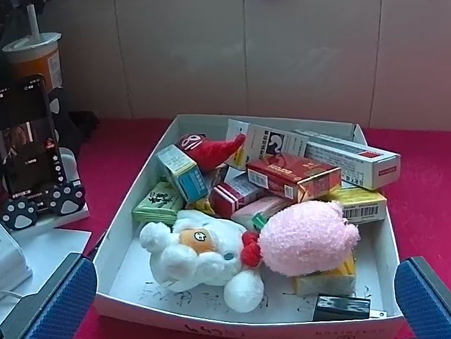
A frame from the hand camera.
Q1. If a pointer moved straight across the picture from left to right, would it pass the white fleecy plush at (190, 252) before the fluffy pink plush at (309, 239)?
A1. yes

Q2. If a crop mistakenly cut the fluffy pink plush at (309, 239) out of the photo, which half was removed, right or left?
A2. right

